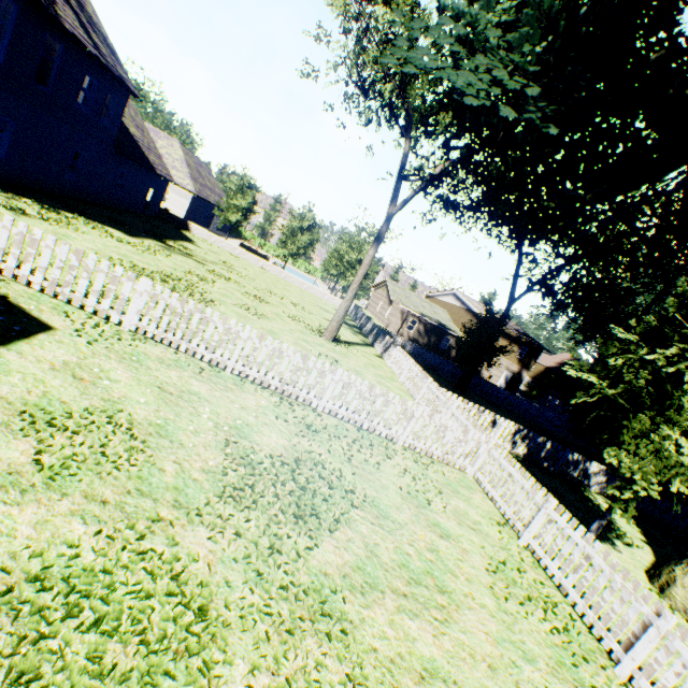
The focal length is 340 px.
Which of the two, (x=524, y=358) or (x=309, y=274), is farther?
(x=309, y=274)

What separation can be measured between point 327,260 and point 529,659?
58.3 meters

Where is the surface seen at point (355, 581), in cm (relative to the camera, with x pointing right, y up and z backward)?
(15, -313, -455)

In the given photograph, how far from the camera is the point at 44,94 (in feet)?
49.3

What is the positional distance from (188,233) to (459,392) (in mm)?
27009

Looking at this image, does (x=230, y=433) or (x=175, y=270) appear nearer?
(x=230, y=433)

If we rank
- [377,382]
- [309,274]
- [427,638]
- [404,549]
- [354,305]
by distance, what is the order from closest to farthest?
[427,638] < [404,549] < [377,382] < [354,305] < [309,274]

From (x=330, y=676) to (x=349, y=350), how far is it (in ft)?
50.3

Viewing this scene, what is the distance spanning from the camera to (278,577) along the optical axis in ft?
13.3

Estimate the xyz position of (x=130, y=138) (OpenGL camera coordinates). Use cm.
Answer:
(-1521, 1467, -2452)

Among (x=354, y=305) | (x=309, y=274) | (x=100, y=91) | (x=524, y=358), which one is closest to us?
(x=100, y=91)

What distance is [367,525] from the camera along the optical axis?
226 inches

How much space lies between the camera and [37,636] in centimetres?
260

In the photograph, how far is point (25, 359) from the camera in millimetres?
5344

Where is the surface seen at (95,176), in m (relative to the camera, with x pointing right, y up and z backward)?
(-14.97, 10.05, -20.69)

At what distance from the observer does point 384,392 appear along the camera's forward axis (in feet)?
29.8

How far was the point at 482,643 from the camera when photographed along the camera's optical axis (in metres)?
4.63

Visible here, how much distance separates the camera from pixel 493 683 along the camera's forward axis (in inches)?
164

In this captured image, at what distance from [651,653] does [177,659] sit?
850cm

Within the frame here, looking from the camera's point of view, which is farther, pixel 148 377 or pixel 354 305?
pixel 354 305

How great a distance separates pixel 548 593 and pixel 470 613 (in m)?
2.40

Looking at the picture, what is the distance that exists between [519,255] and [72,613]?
1051 inches

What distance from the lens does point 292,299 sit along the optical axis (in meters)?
25.7
